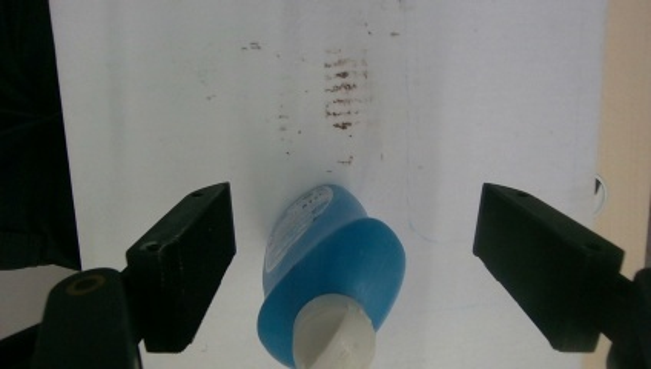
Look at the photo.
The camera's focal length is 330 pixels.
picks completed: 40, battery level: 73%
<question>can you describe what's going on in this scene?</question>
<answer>a blue bottle with a whitish cap is on a white surface, between two black gripper fingers that are spread apart. the surface has some dark brown smudges and specks on it. there's something black along the left edge and a tan strip along the right.</answer>
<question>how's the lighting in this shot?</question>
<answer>a bit dim and flat</answer>
<question>What is the true 3D distance from the spot at pixel column 91, row 93 to the bottle at column 333, row 277 (inches)?</question>
<answer>10.6</answer>
<question>Between the spot at pixel column 453, row 200 and the spot at pixel column 169, row 274, how far is it (inches)?</question>
<answer>12.0</answer>
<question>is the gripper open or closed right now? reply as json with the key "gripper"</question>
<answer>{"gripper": "open"}</answer>
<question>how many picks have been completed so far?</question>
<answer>40 picks have been completed so far.</answer>
